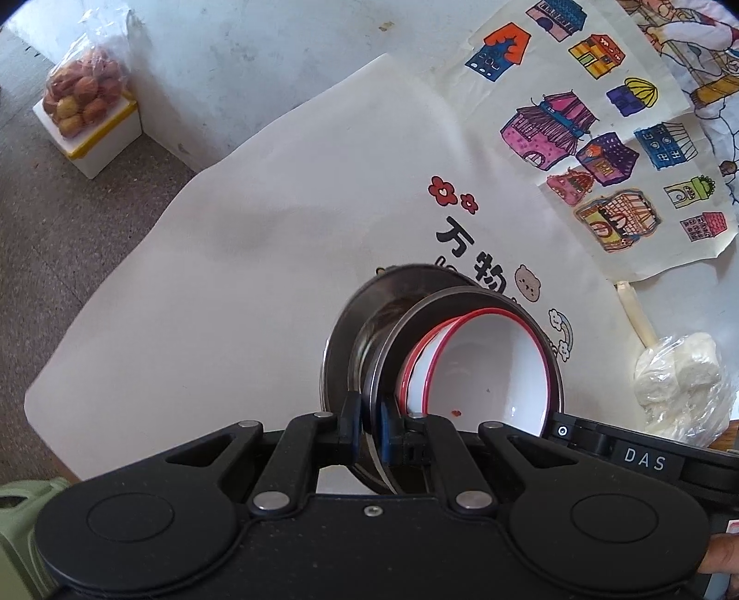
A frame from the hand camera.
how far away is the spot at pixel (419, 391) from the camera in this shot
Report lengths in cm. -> 13.6
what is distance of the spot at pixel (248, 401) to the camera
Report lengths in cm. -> 20.4
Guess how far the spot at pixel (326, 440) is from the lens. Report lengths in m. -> 0.097
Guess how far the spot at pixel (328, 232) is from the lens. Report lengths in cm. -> 24.8
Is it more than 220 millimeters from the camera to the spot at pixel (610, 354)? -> Yes
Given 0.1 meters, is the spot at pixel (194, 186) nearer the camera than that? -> No
